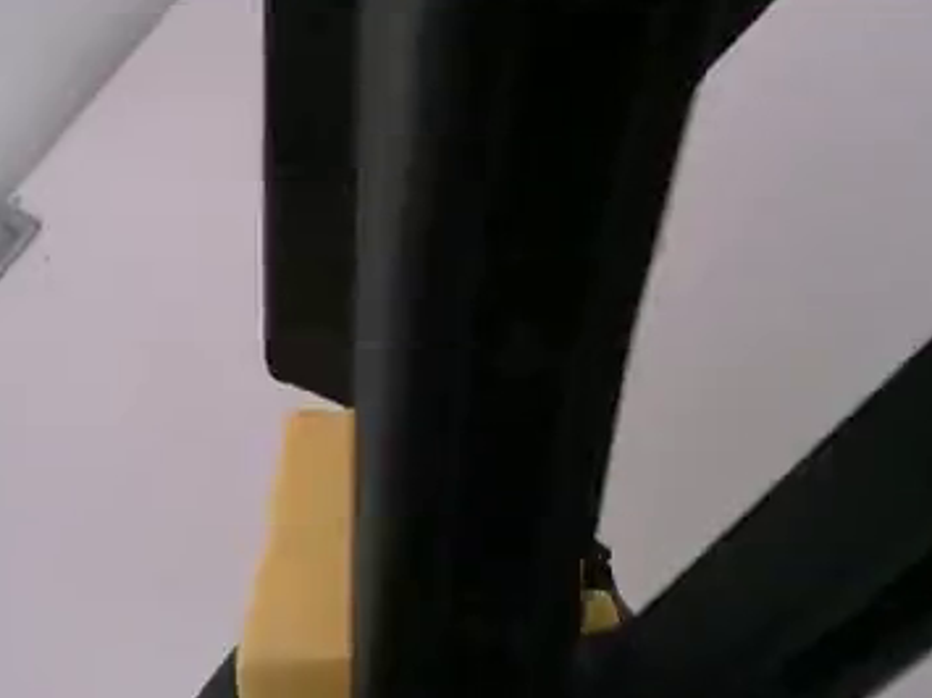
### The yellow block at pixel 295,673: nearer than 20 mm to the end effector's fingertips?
no

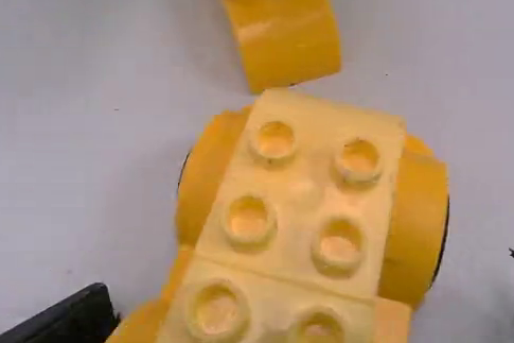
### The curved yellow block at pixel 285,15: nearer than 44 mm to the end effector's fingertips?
no

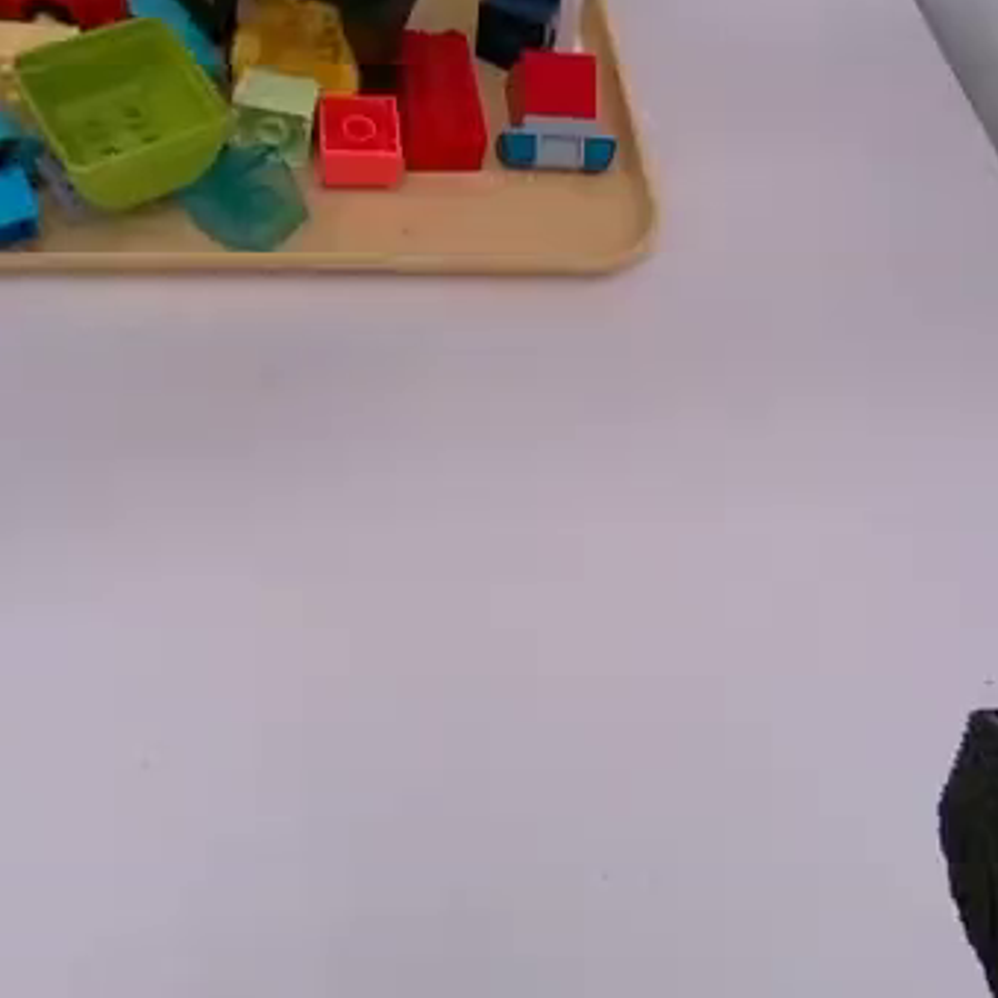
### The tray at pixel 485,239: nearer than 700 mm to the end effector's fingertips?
yes

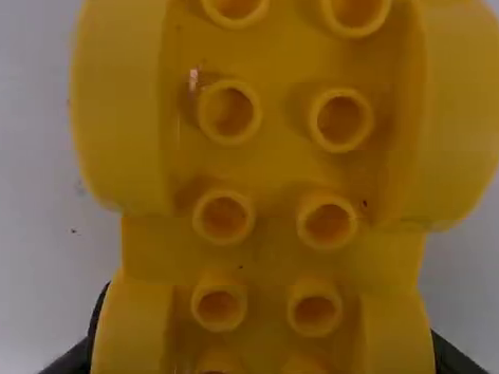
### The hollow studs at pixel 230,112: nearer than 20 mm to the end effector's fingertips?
no

